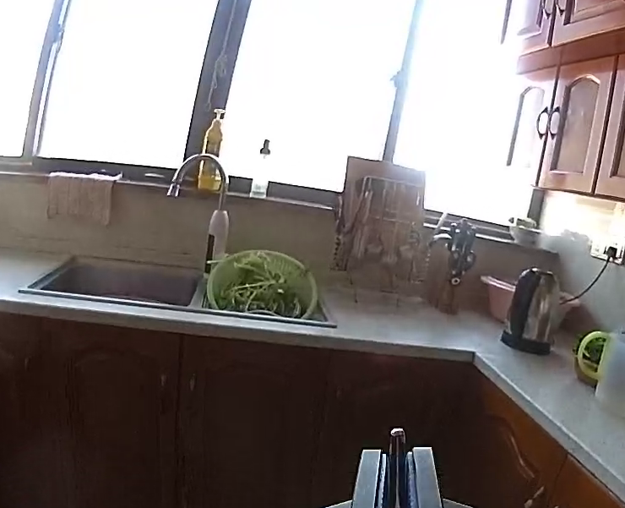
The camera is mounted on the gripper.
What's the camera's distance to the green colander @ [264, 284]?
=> 1.44m.
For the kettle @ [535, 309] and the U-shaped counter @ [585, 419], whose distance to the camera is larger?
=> The kettle.
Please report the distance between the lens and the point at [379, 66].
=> 1.86m.
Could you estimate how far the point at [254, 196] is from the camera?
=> 1.70m.
